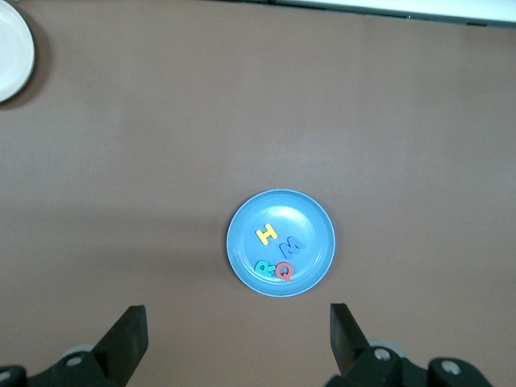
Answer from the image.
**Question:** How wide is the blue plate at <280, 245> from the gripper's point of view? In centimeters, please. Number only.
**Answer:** 19.7

